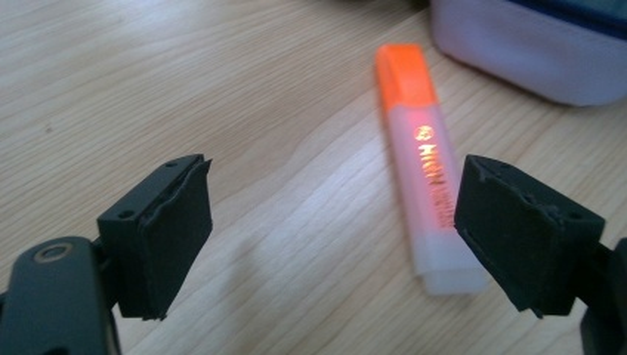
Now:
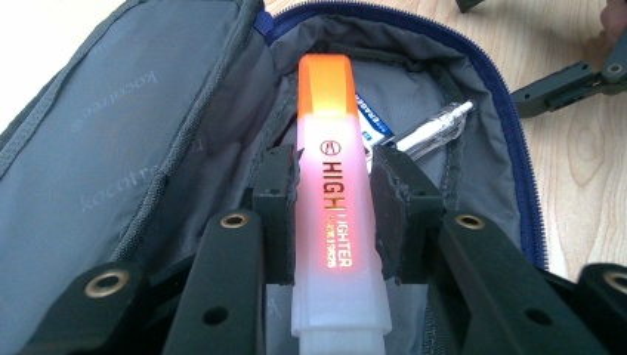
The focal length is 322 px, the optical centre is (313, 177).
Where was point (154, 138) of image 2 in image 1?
out of view
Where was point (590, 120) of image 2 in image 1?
out of view
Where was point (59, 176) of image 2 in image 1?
out of view
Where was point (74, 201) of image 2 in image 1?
out of view
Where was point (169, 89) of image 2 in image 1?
out of view
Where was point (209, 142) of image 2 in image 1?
out of view
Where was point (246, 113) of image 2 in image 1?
out of view
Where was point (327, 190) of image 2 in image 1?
moved
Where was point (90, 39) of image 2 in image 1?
out of view
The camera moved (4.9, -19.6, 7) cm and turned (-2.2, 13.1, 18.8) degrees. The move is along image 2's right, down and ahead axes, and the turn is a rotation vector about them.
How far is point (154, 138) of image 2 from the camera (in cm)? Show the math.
In image 1: out of view, so can't triangulate
Estimated depth: about 12.9 cm
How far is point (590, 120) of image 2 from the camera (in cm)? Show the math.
In image 1: out of view, so can't triangulate
Estimated depth: about 20.2 cm
